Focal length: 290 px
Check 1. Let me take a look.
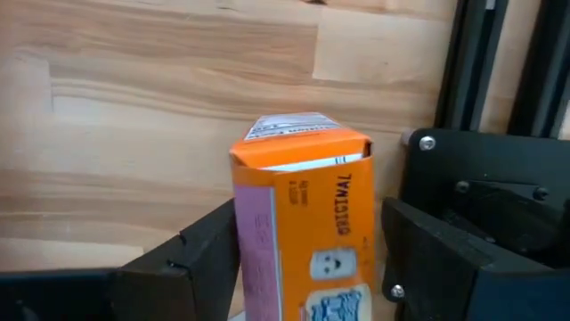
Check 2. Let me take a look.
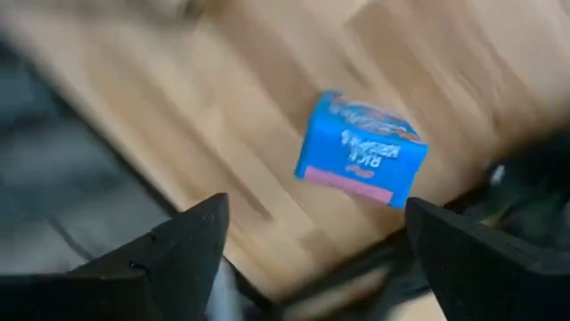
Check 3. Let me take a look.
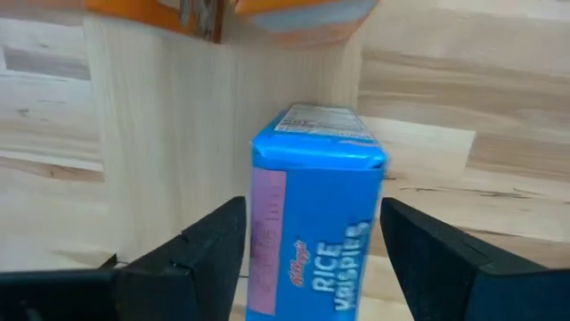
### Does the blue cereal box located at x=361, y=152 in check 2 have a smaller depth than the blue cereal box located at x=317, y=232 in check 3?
No.

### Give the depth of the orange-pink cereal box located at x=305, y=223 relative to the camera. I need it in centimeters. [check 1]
7.8cm.

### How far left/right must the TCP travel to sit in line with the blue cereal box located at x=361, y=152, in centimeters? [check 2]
Right 3.1cm.

